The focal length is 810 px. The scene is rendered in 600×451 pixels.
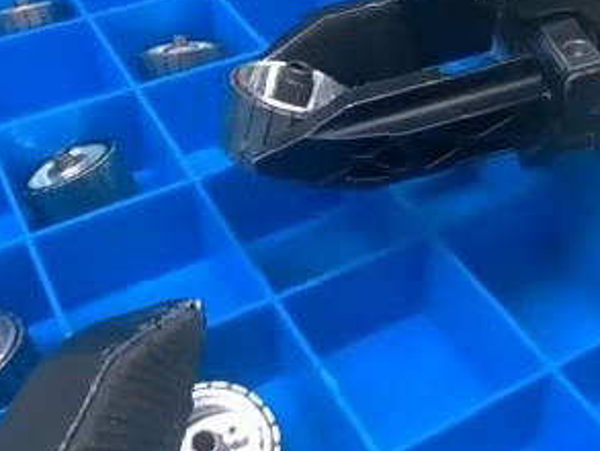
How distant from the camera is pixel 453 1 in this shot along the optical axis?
23.7 centimetres

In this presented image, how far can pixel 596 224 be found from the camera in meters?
0.242

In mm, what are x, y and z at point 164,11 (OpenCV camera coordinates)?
(-54, -86, 334)

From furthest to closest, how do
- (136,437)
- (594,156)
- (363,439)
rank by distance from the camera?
(594,156) > (363,439) > (136,437)

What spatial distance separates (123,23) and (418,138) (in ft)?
0.567

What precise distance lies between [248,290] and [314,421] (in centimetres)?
4.5

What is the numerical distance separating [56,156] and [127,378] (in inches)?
8.61

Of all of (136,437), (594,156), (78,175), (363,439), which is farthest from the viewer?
(78,175)

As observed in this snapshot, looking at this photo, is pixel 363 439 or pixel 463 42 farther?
pixel 463 42

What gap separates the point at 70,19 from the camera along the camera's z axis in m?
0.356

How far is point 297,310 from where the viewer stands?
9.22 inches

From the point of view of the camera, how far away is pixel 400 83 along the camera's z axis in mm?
201

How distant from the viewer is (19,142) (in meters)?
0.288

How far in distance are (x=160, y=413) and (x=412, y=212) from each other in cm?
16.3

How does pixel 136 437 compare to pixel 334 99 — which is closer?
pixel 136 437

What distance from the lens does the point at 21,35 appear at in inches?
12.43

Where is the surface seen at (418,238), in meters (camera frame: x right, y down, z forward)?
(0.035, 0.004, 0.238)

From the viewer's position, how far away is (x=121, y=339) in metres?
0.087

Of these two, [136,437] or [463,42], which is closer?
[136,437]

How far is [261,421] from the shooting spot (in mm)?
214

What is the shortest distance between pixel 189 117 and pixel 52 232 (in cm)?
7.6

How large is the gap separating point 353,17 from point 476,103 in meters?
0.058

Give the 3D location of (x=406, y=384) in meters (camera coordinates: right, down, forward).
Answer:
(0.031, 0.047, 0.236)
